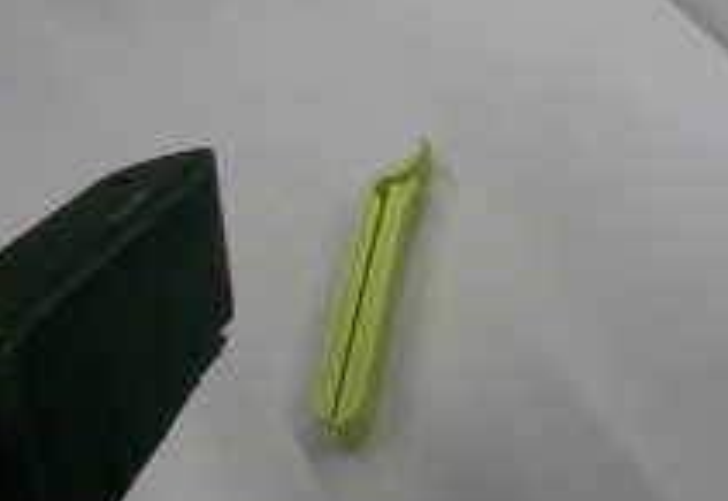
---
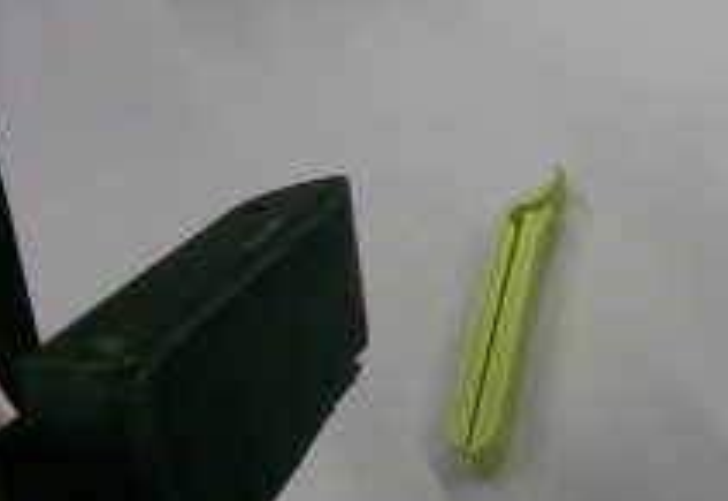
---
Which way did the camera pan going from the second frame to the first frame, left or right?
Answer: right
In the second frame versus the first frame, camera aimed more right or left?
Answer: left
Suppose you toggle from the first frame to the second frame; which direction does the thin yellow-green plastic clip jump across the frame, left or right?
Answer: right
